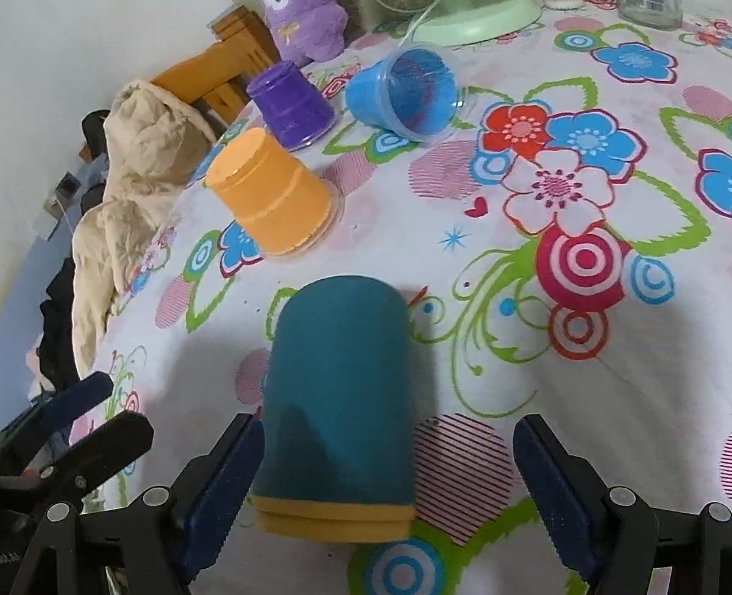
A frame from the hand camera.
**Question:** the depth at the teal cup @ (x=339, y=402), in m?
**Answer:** 0.130

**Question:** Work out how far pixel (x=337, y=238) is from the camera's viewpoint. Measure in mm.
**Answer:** 255

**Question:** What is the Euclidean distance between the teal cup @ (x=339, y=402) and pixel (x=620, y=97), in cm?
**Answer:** 28.6

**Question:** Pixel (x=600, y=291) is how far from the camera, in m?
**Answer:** 0.154

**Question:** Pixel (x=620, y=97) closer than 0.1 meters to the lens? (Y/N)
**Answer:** N.

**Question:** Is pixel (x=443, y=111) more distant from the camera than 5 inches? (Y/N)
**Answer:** Y.

